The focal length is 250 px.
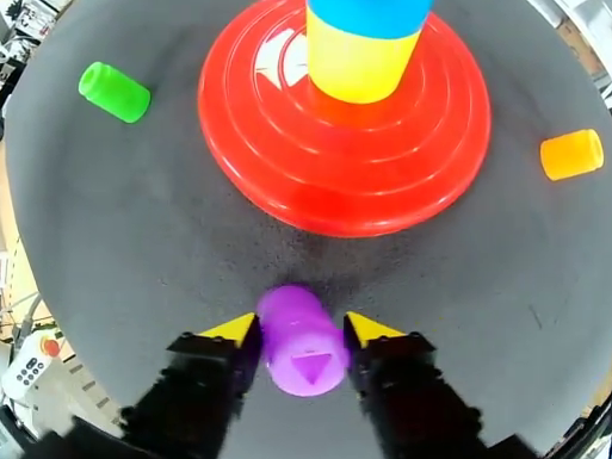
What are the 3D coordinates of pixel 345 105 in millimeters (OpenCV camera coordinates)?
(18, -58, 108)

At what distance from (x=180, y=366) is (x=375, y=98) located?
0.432ft

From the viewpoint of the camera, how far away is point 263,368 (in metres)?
0.14

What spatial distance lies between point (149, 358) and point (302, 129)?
0.18 metres

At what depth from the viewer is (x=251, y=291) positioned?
0.447ft

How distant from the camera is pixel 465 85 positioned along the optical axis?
105mm

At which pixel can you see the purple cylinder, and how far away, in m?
(302,345), 0.080 m

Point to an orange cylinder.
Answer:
(572, 154)

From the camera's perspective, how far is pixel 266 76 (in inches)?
4.31

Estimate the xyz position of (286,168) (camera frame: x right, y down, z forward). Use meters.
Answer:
(-0.009, -0.027, 0.110)

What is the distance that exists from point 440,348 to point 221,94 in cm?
19.5

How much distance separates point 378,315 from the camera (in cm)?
13.2

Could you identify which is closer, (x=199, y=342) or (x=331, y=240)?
(x=199, y=342)

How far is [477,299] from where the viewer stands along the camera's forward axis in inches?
5.06

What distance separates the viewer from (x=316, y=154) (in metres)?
0.11

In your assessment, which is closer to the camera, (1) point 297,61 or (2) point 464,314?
(1) point 297,61

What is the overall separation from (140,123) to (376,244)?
176 millimetres

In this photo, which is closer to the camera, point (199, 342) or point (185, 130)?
point (199, 342)

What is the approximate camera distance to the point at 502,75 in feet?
0.40
